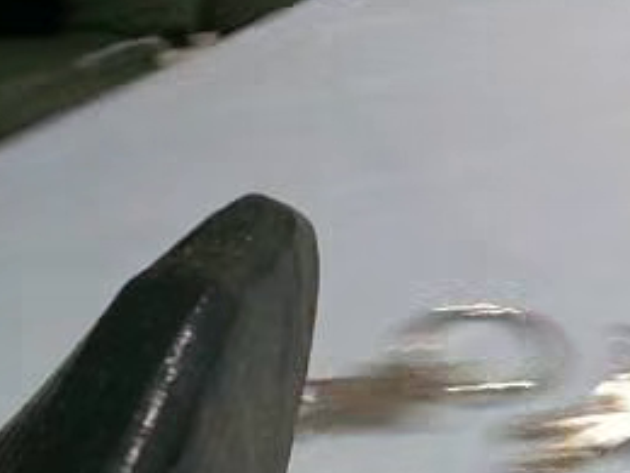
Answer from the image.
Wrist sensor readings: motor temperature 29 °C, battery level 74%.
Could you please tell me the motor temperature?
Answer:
The motor temperature is 29 °C.
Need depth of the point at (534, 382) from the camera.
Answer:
Measured from the camera, the point at (534, 382) is 9.8 inches away.
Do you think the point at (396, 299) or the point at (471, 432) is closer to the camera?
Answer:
Out of the point at (396, 299) and the point at (471, 432), closest to the camera is the point at (471, 432).
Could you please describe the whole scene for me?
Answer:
A dark, tapered gripper finger reaches in from the lower left over a pale surface. Near it, at the lower right, are blurry, shiny metallic items, one of them with a ring shape. The upper left corner shows a dark, greenish background beyond the surface's edge.
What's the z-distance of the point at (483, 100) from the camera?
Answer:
Measured from the camera, the point at (483, 100) is 18.0 inches away.
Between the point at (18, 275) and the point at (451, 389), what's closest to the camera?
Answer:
Between the point at (18, 275) and the point at (451, 389), the one closer to the camera is the point at (451, 389).
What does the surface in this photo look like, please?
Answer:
It is a plain, pale grey or white surface.
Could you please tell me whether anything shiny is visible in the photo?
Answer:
Yes, there is.
